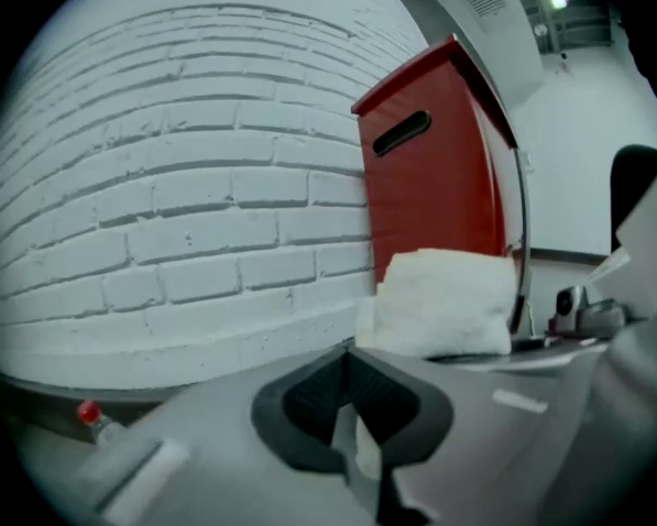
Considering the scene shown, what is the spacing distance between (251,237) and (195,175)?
0.415 feet

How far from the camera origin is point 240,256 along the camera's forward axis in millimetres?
234

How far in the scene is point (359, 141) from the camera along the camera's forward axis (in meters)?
0.296

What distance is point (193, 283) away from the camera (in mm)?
205

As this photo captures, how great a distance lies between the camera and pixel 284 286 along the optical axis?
0.268 meters

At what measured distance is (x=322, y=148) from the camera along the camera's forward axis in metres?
0.267

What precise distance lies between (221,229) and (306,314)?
194mm

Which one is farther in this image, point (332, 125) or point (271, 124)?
point (332, 125)

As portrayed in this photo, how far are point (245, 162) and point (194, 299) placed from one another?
0.220 metres

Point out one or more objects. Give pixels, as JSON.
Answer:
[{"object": "brick wall", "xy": [179, 230]}, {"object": "cloth", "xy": [442, 300]}, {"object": "box", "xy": [442, 175]}]

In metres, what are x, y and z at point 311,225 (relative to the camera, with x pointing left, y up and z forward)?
(0.028, 0.065, 0.277)

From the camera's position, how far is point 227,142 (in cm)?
20.1

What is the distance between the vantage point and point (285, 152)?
242 mm

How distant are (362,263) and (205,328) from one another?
11.90 inches

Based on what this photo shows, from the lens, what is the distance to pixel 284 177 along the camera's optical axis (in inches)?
9.74

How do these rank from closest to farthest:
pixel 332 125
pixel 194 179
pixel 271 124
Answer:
pixel 194 179 < pixel 271 124 < pixel 332 125

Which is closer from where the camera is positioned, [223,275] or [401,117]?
[401,117]

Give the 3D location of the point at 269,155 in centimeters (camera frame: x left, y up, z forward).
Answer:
(9.6, 17.1, 23.2)
